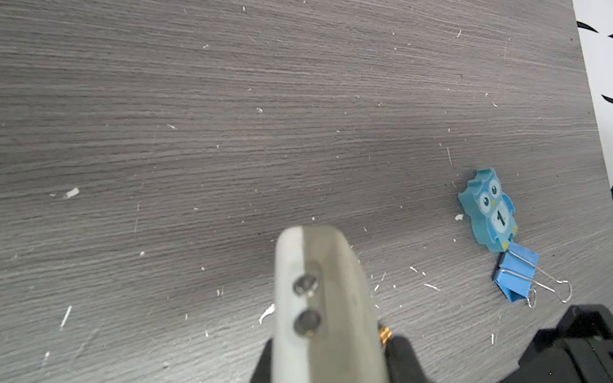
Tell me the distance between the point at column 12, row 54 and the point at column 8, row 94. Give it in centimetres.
2.0 centimetres.
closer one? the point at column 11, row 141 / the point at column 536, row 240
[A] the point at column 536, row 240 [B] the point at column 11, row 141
[B] the point at column 11, row 141
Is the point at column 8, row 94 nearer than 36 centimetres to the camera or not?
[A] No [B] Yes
[B] Yes
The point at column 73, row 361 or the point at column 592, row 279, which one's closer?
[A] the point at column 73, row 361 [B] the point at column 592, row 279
[A] the point at column 73, row 361
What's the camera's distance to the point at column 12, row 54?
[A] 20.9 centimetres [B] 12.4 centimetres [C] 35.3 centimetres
[A] 20.9 centimetres
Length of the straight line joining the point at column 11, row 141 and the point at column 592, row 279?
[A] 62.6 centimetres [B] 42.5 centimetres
[A] 62.6 centimetres
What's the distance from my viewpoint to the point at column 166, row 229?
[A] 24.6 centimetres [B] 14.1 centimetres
[A] 24.6 centimetres
